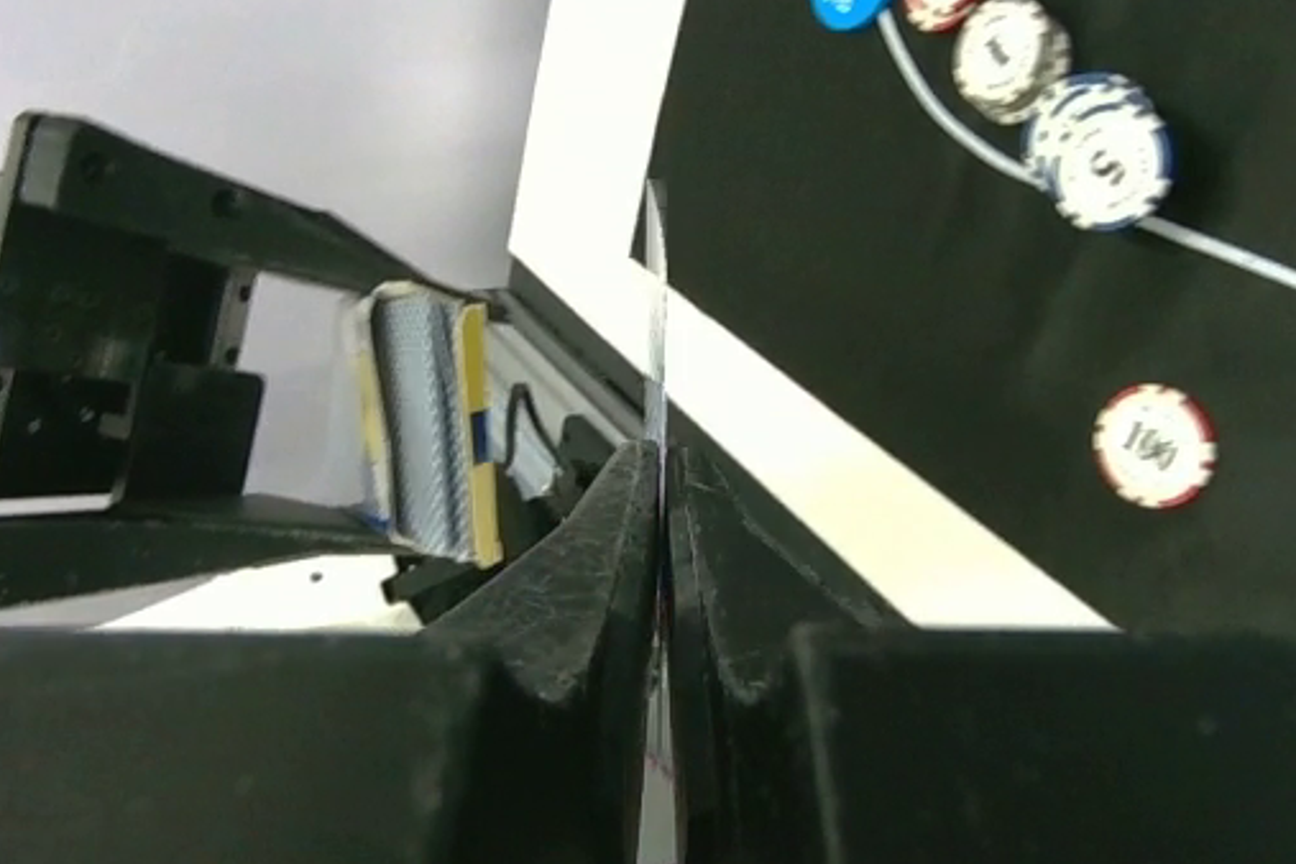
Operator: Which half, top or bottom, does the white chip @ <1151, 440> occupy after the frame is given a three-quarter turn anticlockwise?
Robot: bottom
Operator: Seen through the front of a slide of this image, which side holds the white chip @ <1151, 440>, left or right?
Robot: right
